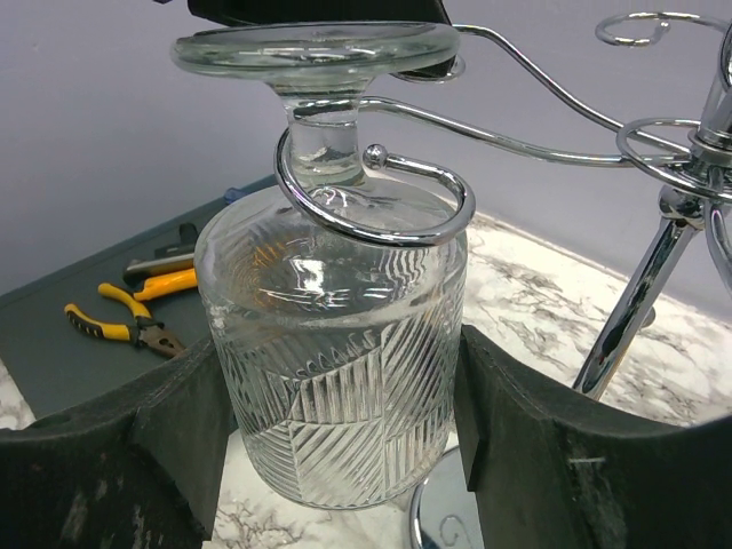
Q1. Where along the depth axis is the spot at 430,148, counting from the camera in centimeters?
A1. 70.2 cm

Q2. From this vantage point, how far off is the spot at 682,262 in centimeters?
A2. 54.0 cm

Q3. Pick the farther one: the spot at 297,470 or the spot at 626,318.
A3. the spot at 626,318

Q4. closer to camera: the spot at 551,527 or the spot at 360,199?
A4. the spot at 551,527

